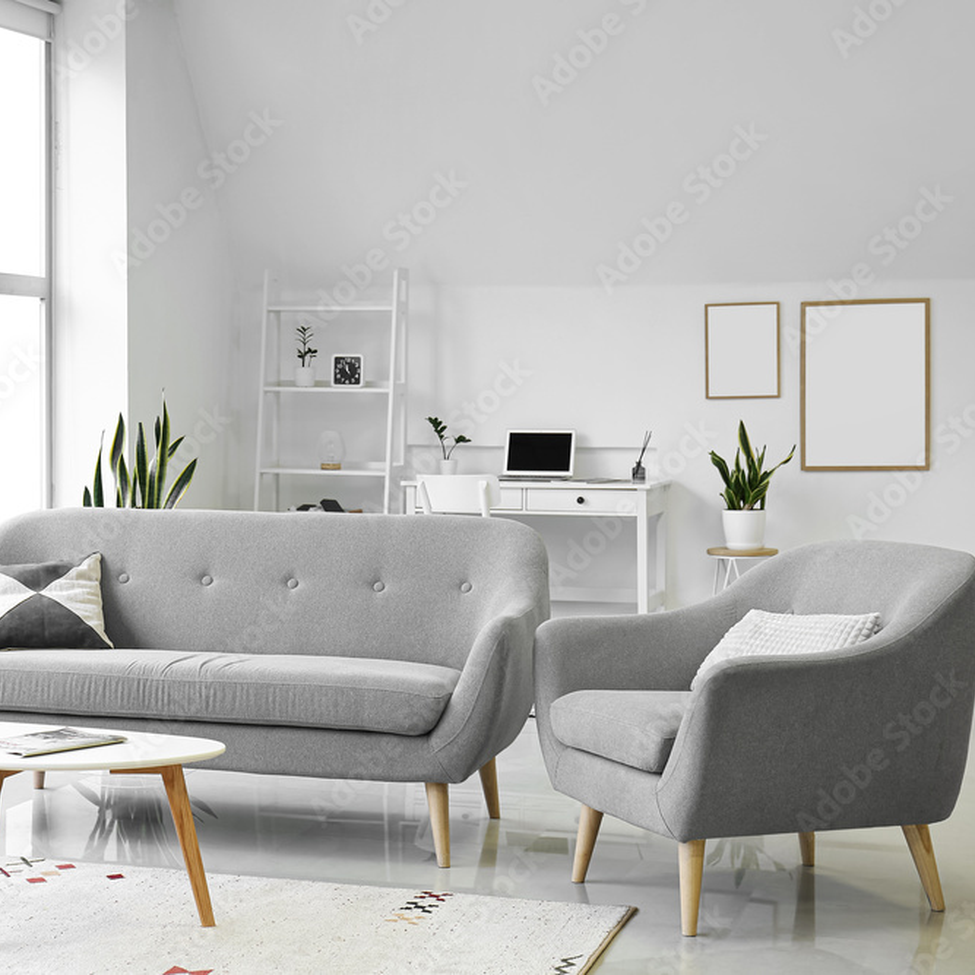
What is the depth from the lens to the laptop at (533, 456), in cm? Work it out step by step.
Opposite edges: (505, 454), (574, 454)
Physical span across the line of sight ≈ 34.2 cm
Span in pixels = 574 − 505 = 69 px
Focal length ≈ 1420 px
Depth = focal length × physical span / span in pixels = 1420 × 34.2 / 69 = 703.8 cm
